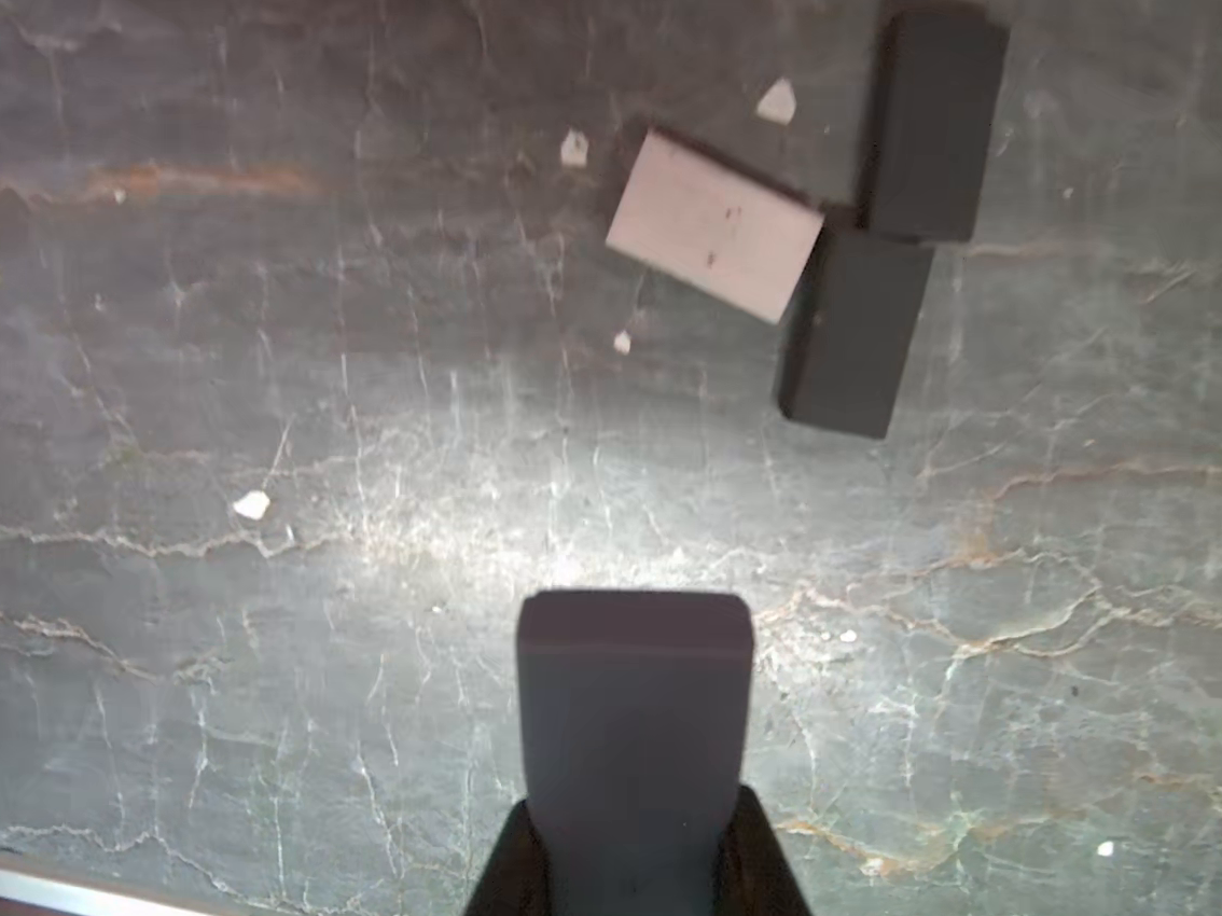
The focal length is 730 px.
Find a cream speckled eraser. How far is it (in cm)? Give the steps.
Pixel: (707, 225)
Edges: (626, 186), (803, 269)
Apparent span = √((803 − 626)² + (269 − 186)²) = 195 px
Real span ≈ 4.4 cm
Depth = focal length × real span ÷ apparent span = 730 × 4.4 ÷ 195 = 16.5 cm
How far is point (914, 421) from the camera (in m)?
0.185
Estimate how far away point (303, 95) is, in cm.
16.6
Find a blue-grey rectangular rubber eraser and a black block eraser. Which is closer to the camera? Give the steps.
Blue-grey rectangular rubber eraser: at (635, 666), depth ≈ 7.8 cm
Black block eraser: at (865, 289), depth ≈ 16.8 cm
Comparison: 7.8 < 16.8
Closer: blue-grey rectangular rubber eraser
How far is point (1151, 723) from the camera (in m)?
0.203
